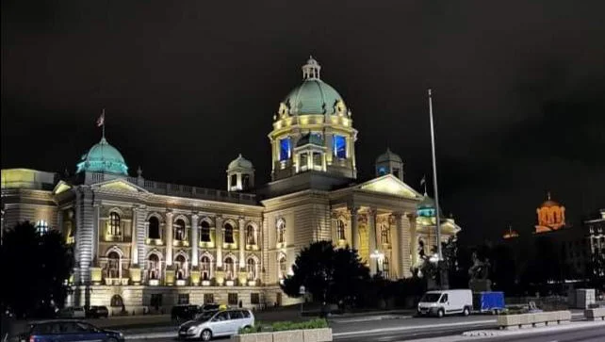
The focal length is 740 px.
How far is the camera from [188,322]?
39.1 m

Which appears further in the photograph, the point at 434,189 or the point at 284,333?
the point at 434,189

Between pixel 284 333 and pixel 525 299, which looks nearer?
pixel 284 333

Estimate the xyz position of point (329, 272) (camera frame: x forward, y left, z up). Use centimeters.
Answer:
(7281, -264, -999)

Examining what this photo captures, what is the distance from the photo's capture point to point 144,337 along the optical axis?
41.5 metres

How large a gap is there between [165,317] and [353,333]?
119 feet

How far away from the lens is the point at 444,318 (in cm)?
5316

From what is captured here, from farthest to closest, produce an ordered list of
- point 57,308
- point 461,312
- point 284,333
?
point 57,308 → point 461,312 → point 284,333

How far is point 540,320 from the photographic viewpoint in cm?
4138

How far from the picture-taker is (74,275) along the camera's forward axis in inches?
3125

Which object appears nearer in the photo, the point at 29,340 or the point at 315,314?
the point at 29,340

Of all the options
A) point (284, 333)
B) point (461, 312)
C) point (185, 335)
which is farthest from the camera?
point (461, 312)

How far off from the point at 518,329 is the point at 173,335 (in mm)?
19315

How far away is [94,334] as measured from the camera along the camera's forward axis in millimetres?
33250

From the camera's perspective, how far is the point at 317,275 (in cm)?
7275

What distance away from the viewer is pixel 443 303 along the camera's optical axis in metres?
55.2

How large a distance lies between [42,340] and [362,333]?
56.4 ft

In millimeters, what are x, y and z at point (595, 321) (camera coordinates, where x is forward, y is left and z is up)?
(45000, -17745, -9144)

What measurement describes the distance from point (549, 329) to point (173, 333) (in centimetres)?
2188

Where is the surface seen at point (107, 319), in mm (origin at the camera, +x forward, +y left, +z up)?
(66500, 17440, -13344)

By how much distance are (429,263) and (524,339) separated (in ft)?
124

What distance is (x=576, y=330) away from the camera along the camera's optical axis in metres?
38.2

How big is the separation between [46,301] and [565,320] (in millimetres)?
39410
